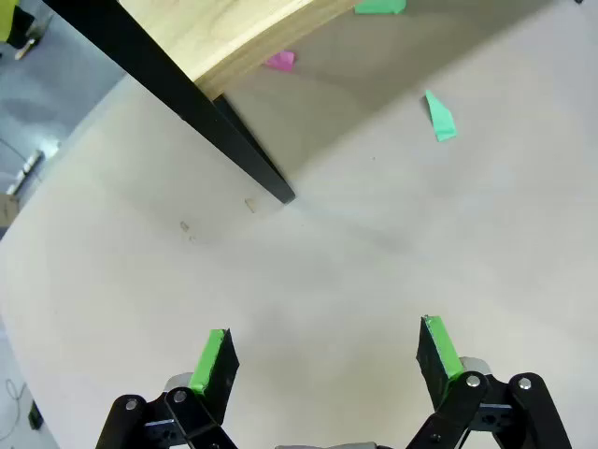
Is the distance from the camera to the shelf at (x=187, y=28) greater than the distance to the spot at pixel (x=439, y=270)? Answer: No.
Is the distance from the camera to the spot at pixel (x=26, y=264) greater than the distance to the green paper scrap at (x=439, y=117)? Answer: Yes.
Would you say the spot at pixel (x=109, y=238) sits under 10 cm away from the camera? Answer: No.
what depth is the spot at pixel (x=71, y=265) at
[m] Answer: Approximately 0.288 m.
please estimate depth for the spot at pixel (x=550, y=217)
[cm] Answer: Approximately 21.4 cm.
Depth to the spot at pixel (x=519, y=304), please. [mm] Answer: Approximately 212 mm.
